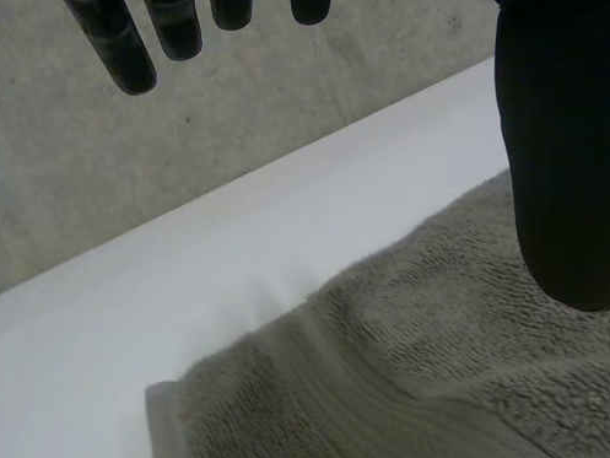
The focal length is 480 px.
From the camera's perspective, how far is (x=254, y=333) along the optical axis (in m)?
0.31

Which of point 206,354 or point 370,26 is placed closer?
point 206,354

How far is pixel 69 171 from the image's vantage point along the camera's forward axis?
612mm

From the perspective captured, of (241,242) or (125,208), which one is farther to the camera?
(125,208)

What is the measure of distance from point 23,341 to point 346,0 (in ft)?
1.83

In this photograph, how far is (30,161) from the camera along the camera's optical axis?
0.60m

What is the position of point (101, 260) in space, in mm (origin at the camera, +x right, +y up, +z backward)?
(-239, -37, -580)

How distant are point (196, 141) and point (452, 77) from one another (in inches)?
15.31

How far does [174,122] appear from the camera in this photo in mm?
631

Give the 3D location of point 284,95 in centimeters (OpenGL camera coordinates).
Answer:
(-2.8, 18.6, -66.3)

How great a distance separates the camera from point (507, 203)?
0.33 metres

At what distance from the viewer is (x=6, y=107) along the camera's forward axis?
22.53 inches

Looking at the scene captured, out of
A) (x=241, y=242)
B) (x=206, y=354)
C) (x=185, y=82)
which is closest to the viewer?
(x=206, y=354)

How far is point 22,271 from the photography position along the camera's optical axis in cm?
62.9

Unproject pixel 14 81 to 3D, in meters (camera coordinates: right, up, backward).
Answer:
(-0.338, 0.172, -0.567)

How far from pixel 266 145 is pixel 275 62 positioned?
114 millimetres

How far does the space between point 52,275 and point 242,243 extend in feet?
0.98

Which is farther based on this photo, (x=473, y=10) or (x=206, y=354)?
(x=473, y=10)

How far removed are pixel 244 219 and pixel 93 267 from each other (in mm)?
198

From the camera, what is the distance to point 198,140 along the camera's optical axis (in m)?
0.65

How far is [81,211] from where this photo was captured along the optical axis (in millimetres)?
629

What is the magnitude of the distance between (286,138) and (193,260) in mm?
283

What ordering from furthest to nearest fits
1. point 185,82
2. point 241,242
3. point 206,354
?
point 185,82, point 241,242, point 206,354
